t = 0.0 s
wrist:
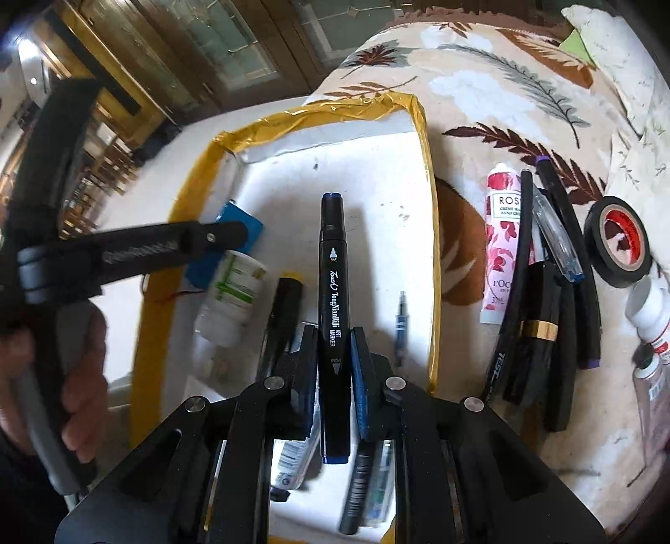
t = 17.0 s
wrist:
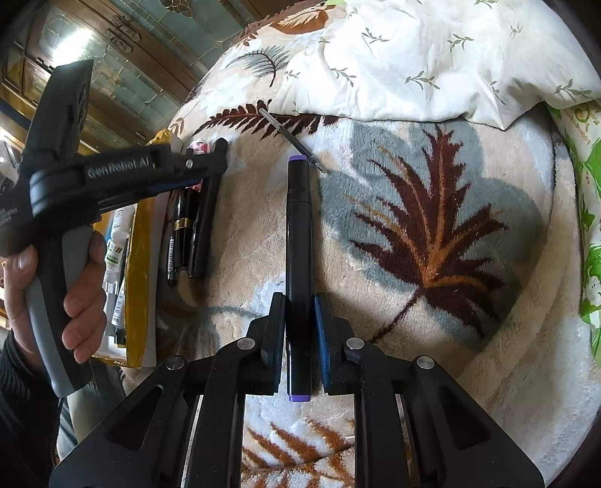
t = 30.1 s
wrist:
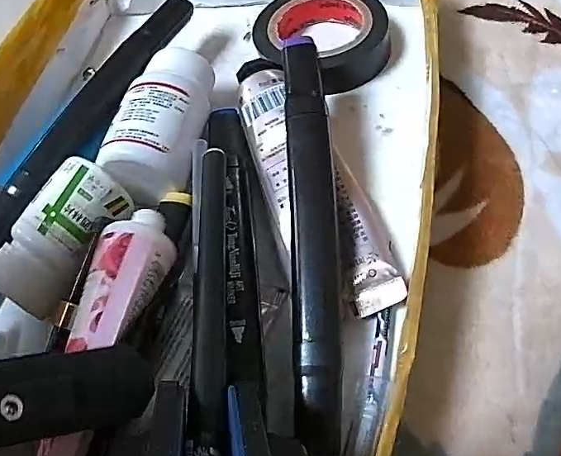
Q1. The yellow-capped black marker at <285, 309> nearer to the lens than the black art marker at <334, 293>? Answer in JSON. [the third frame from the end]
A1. {"result": false}

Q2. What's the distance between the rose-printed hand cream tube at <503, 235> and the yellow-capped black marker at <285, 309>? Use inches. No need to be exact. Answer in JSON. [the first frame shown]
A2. {"result_in": 5}

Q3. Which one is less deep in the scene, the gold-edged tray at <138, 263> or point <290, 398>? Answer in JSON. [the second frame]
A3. {"result": "point <290, 398>"}

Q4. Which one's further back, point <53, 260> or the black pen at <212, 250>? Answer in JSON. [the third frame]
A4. {"result": "point <53, 260>"}

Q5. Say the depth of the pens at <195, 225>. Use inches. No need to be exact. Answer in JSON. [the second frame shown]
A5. {"result_in": 7}

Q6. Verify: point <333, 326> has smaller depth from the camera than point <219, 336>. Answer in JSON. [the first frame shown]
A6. {"result": true}

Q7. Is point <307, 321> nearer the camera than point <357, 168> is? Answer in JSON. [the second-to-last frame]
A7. {"result": true}

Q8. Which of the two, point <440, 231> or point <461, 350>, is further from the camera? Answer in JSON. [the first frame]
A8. {"result": "point <440, 231>"}

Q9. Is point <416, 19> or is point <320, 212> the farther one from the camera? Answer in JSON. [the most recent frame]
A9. {"result": "point <416, 19>"}

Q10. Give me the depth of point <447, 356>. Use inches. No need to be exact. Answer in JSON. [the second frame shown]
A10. {"result_in": 3}

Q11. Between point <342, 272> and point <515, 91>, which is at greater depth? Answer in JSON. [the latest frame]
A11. {"result": "point <515, 91>"}

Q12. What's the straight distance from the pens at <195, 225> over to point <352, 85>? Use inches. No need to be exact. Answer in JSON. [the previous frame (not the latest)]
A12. {"result_in": 6}

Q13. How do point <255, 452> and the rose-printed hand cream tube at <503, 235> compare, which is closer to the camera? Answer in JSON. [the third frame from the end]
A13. {"result": "point <255, 452>"}

